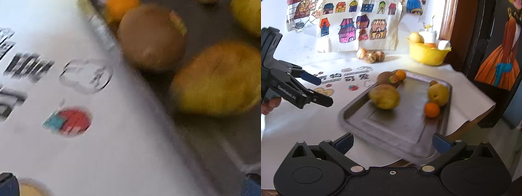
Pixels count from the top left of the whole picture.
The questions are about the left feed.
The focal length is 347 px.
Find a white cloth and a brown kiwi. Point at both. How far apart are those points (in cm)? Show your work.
White cloth: at (126, 124), depth ≈ 24.2 cm
Brown kiwi: at (150, 39), depth ≈ 25.8 cm
Difference across the image ≈ 6.5 cm
Depth difference = 25.8 - 24.2 = 1.6 cm
Distance = √(difference across the image² + depth difference²) = √(6.5² + 1.6²) = 6.7 cm
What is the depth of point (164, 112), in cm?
23.3
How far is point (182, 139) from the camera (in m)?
0.217
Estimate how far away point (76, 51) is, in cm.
30.3
